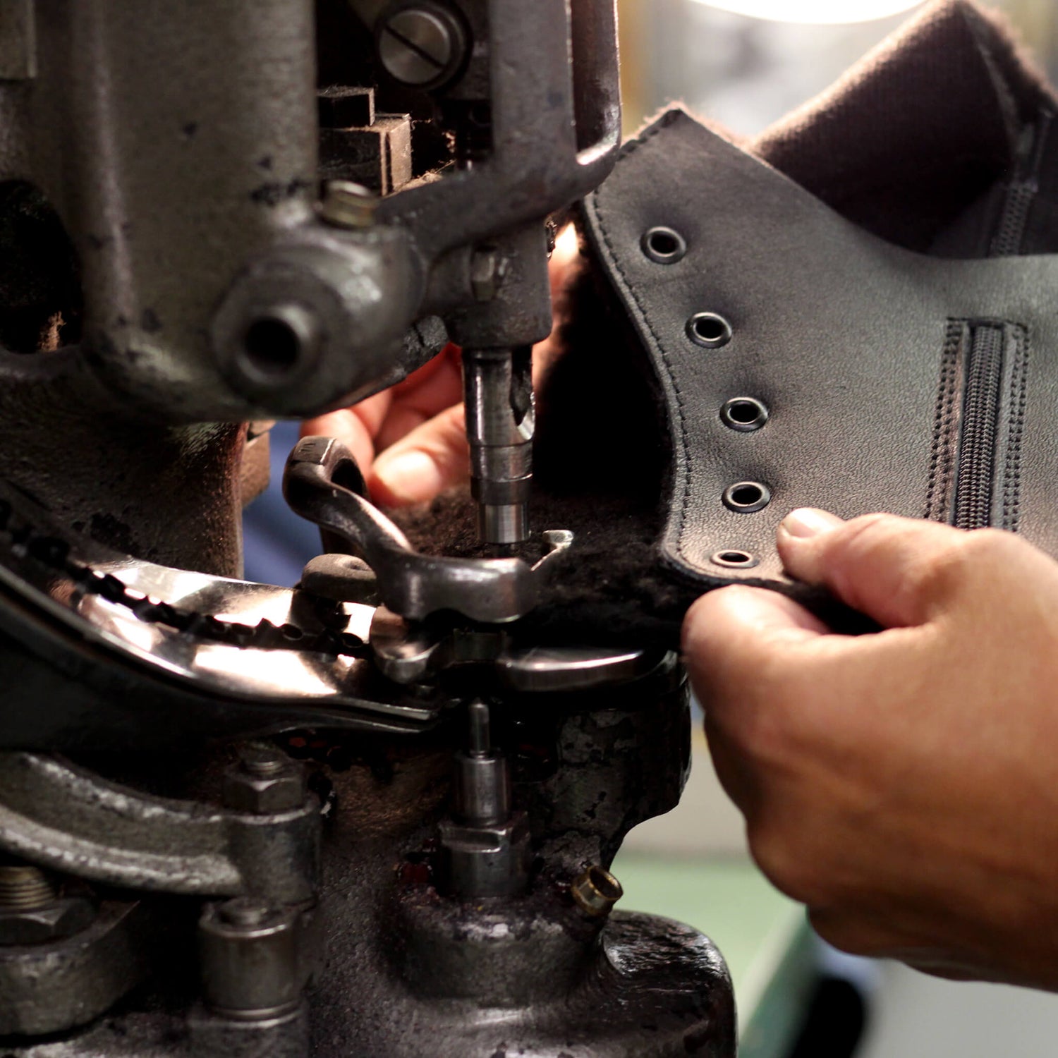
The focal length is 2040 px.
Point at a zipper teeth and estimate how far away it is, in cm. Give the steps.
Position in the image: (980, 427)
Edges: (971, 527), (988, 324)
Size in the image = sqrt((988 - 971)**2 + (527 - 324)**2) = 204 px
Real size ~ 4.2 cm
Depth = focal length * real size / size in the image = 2040 * 4.2 / 204 = 42.0 cm
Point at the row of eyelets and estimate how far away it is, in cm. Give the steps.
Position in the image: (736, 408)
Edges: (672, 230), (757, 560)
Size in the image = sqrt((757 - 672)**2 + (560 - 230)**2) = 341 px
Real size ~ 7.2 cm
Depth = focal length * real size / size in the image = 2040 * 7.2 / 341 = 43.1 cm
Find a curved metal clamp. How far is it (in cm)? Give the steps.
Position in the image: (393, 554)
Edges: (285, 473), (524, 615)
Size in the image = sqrt((524 - 285)**2 + (615 - 473)**2) = 278 px
Real size ~ 5.1 cm
Depth = focal length * real size / size in the image = 2040 * 5.1 / 278 = 37.4 cm
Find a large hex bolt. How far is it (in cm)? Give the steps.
Position in the image: (264, 781)
Edges: (224, 779), (307, 785)
Size in the image = sqrt((307 - 224)**2 + (785 - 779)**2) = 83 px
Real size ~ 1.5 cm
Depth = focal length * real size / size in the image = 2040 * 1.5 / 83 = 36.9 cm
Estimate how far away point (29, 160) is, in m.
0.354
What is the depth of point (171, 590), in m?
0.388
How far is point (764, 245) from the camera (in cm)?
46.0
